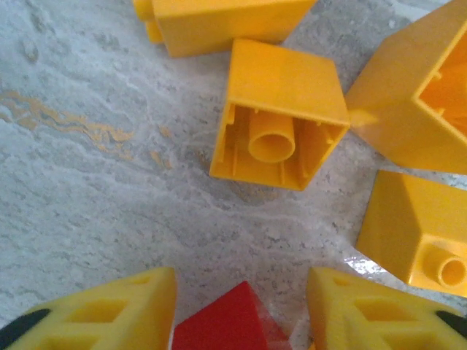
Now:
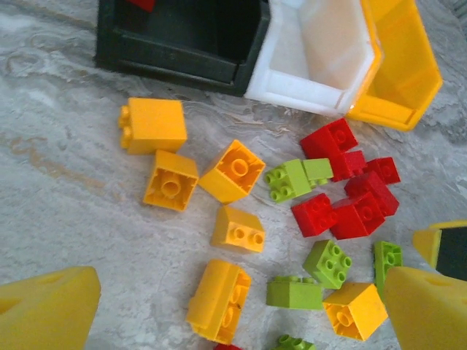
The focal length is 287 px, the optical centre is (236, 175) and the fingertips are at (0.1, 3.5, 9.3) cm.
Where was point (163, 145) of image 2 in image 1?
[249, 26]
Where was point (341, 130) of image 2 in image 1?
out of view
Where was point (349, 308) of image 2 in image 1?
out of view
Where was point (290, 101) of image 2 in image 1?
out of view
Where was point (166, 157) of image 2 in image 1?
[258, 61]
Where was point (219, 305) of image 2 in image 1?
out of view
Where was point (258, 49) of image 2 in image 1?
out of view
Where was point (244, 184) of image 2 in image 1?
out of view
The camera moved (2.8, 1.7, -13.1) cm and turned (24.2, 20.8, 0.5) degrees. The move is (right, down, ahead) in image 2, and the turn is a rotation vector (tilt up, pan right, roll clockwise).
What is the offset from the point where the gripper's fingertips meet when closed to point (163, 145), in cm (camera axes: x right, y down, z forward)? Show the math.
Same point in image 1: (249, 26)
Lens distortion: small
Without the rotation = (249, 26) rotated by (-24.2, -20.8, -0.5) degrees = (144, 157)
Parallax in x = 144 − 163 = -19 px
Pixels from centre = 144 − 236 = -92 px
Depth = (focal length × move right − pixels from centre × move ahead) ÷ parallax = (287 × 2.8 − (-92) × (-13.1)) ÷ (-19) = (803.6 − 1205.2) ÷ (-19) = -401.6 ÷ (-19) = 21.1 cm
Right of the camera = (x − centre x) × depth ÷ focal length = (163 − 236) × 21.1 ÷ 287 = -5.4 cm
Down from the camera = (y − centre y) × depth ÷ focal length = (145 − 175) × 21.1 ÷ 287 = -2.2 cm
From the fingertips = (right, down, depth) − fingertips = (-5.4, -2.2, 21.1) − (0.1, 3.5, 9.3) = (-5.5, -5.7, 11.8) cm
Would closing now pinch that exact spot? no
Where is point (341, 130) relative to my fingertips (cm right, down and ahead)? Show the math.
Same point in image 1: out of view, so can't triangulate
Depth ≈ 28.2 cm
Right of the camera = (x − centre x) × depth ÷ focal length = (341 − 236) × 28.2 ÷ 287 = 10.3 cm
Down from the camera = (y − centre y) × depth ÷ focal length = (130 − 175) × 28.2 ÷ 287 = -4.4 cm
From the fingertips = (right, down, depth) − fingertips = (10.3, -4.4, 28.2) − (0.1, 3.5, 9.3) = (10.2, -7.9, 18.9) cm
Would closing now pinch that exact spot? no
